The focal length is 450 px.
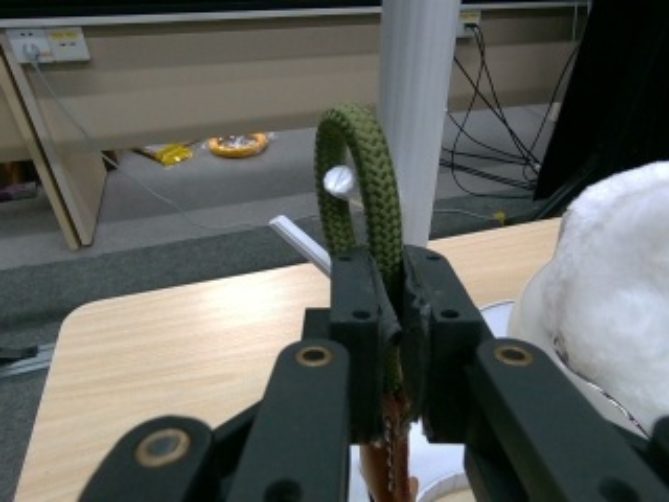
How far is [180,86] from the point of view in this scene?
4.415 ft

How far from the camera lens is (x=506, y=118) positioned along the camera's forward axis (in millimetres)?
1936

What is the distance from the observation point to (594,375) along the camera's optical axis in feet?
0.665

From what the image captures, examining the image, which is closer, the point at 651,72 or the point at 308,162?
the point at 651,72

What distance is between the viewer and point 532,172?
72.70 inches

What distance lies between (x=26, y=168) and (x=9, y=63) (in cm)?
71.9

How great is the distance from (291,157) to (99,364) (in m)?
1.858

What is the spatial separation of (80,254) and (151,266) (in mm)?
263

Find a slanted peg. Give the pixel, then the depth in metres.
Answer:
[300,235], 0.184 metres

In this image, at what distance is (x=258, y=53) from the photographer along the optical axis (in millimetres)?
1348

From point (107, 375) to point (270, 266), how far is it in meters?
1.141

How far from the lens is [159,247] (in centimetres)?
153.7

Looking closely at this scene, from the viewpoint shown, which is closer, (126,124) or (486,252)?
(486,252)

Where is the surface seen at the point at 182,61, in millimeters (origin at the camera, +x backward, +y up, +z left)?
(-1306, 544, 435)

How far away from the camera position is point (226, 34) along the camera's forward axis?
4.248ft

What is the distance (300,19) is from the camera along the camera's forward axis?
52.11 inches

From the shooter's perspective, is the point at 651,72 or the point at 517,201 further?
the point at 517,201

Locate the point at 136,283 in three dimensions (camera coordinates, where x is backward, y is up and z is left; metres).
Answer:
(-1.386, -0.098, 0.598)
